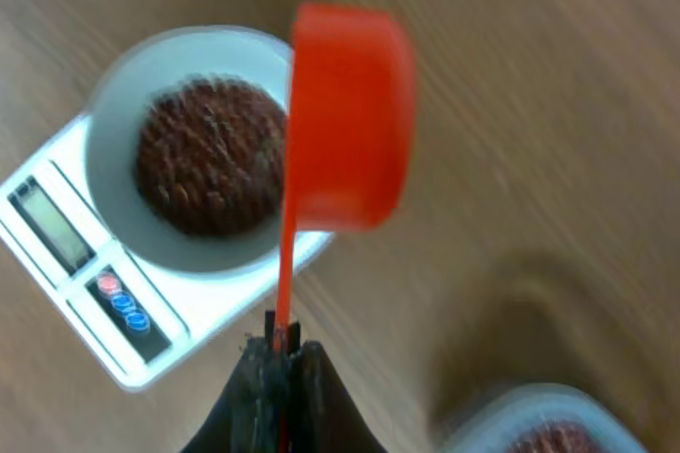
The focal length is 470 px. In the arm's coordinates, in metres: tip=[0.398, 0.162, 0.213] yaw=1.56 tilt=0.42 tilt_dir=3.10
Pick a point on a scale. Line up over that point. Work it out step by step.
Scale: pixel (143, 312)
Going straight down, the gripper lands at: (290, 246)
Gap right in the image ≈ -0.093 m
Gap up in the image ≈ -0.045 m
Image right, in the arm's axes = (cos(yaw), sin(yaw)) = (cos(1.56), sin(1.56)) = (0.011, 1.000)
Image up, in the arm's axes = (-sin(yaw), cos(yaw)) = (-1.000, 0.011)
Move = gap right × image right + gap up × image up = -0.093 × (0.011, 1.000) + (-0.045) × (-1.000, 0.011) = (0.044, -0.093) m
Target = tip + move = (0.398, 0.162) + (0.044, -0.093) = (0.442, 0.069) m
Length of the move = √(0.044² + (-0.093)²) = 0.103 m
Lined up before moving (within 0.02 m)? 0.103 ≥ 0.02, so no
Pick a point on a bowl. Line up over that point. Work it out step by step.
Bowl: pixel (191, 53)
Going straight down, the gripper lands at: (290, 246)
Gap right in the image ≈ -0.051 m
Gap up in the image ≈ 0.102 m
Image right, in the arm's axes = (cos(yaw), sin(yaw)) = (cos(1.56), sin(1.56)) = (0.011, 1.000)
Image up, in the arm's axes = (-sin(yaw), cos(yaw)) = (-1.000, 0.011)
Move = gap right × image right + gap up × image up = -0.051 × (0.011, 1.000) + 0.102 × (-1.000, 0.011) = (-0.103, -0.050) m
Target = tip + move = (0.398, 0.162) + (-0.103, -0.050) = (0.295, 0.112) m
Length of the move = √((-0.103)² + (-0.050)²) = 0.114 m
Lined up before moving (within 0.02 m)? 0.114 ≥ 0.02, so no
